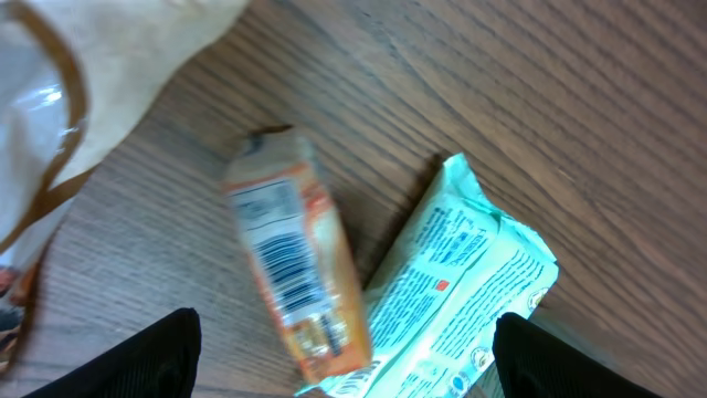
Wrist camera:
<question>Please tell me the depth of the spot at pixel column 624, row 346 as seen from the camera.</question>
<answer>0.223 m</answer>
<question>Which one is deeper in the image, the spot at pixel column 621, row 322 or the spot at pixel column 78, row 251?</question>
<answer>the spot at pixel column 621, row 322</answer>
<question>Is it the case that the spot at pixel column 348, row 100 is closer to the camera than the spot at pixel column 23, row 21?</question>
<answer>no</answer>
